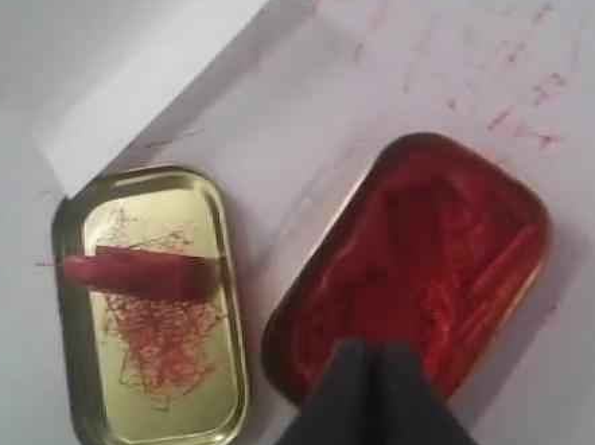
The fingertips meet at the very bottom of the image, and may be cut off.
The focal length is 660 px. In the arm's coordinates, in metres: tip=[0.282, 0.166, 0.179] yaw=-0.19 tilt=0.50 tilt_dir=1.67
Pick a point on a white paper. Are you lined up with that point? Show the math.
White paper: at (98, 38)
Where the gripper would land: (421, 362)
Offset right in the picture ≈ -0.163 m
Offset up in the picture ≈ 0.157 m
Picture right, in the arm's axes = (cos(yaw), sin(yaw)) = (cos(-0.19), sin(-0.19)) = (0.982, -0.189)
Picture up, in the arm's axes = (-sin(yaw), cos(yaw)) = (0.189, 0.982)
Move = offset right × picture right + offset up × picture up = -0.163 × (0.982, -0.189) + 0.157 × (0.189, 0.982) = (-0.130, 0.185) m
Target = tip + move = (0.282, 0.166) + (-0.130, 0.185) = (0.152, 0.351) m
Distance to move = √((-0.130)² + 0.185²) = 0.226 m
Lined up (within 0.02 m)? 0.226 ≥ 0.02, so no
